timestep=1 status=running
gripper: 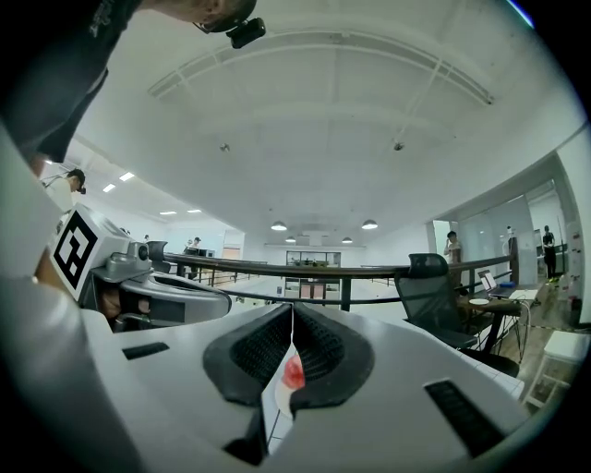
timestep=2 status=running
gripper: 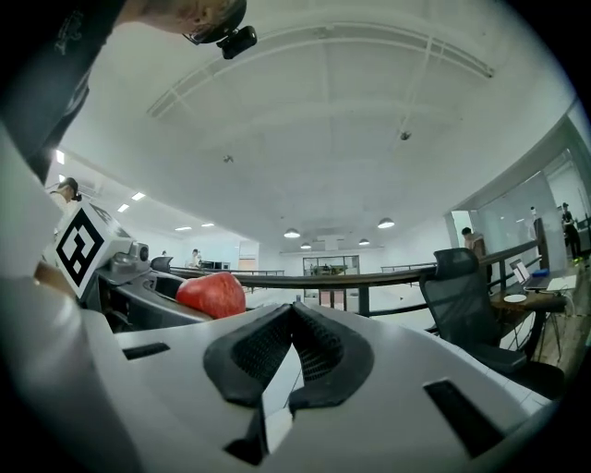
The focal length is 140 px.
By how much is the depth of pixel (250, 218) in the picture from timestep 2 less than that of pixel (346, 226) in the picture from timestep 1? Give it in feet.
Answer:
5.5 ft
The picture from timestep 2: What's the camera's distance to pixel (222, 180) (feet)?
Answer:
Approx. 10.6 ft
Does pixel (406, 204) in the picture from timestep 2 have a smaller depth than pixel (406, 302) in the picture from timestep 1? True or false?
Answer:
False
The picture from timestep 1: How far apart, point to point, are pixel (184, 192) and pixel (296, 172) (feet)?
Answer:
Approx. 10.2 ft
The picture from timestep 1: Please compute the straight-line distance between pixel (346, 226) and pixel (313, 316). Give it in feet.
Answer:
Approx. 22.2 ft
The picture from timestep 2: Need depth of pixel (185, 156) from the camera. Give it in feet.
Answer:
Approx. 7.7 ft
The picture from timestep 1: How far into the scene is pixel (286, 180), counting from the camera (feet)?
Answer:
Approx. 12.5 ft
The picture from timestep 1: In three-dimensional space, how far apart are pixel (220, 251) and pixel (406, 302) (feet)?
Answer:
Approx. 19.2 ft
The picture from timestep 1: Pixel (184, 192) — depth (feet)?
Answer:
Approx. 10.1 ft
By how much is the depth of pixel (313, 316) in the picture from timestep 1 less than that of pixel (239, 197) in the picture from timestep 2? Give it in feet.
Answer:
12.5 ft
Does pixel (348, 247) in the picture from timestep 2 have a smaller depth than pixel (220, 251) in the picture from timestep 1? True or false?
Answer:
False
